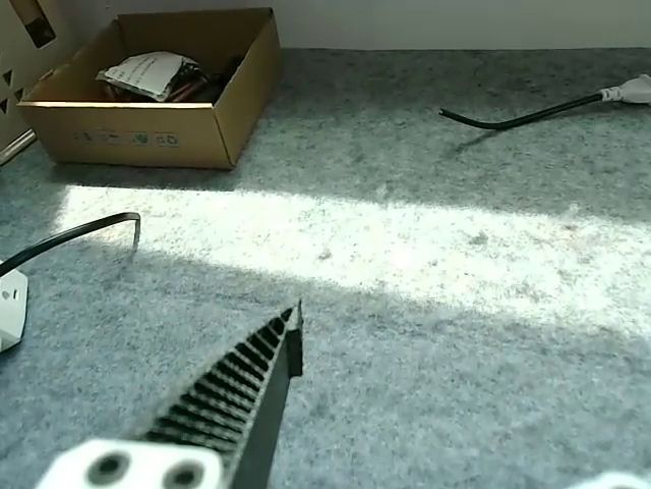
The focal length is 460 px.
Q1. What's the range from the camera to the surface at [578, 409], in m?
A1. 0.189 meters

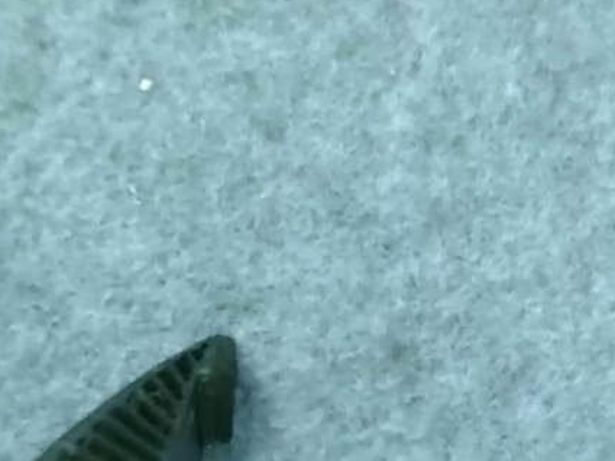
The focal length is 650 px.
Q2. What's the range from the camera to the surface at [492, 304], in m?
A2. 0.125 meters

